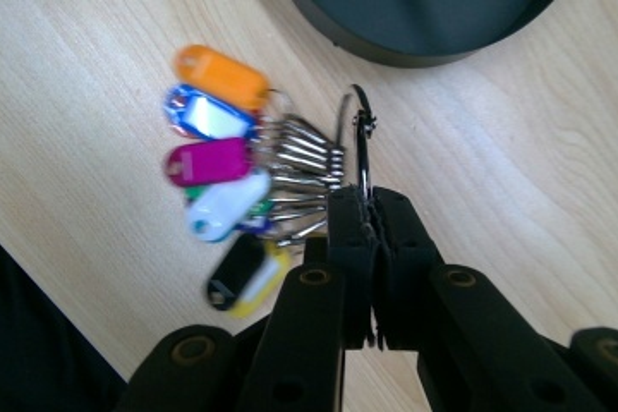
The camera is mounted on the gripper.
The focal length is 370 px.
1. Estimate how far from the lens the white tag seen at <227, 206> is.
18.9 cm
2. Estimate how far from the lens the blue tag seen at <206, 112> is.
18.9 cm
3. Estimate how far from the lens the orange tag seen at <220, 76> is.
18.5 cm
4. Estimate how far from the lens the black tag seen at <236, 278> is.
20.4 cm
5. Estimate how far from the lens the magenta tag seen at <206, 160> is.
18.4 cm
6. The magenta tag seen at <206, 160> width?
2.2 cm
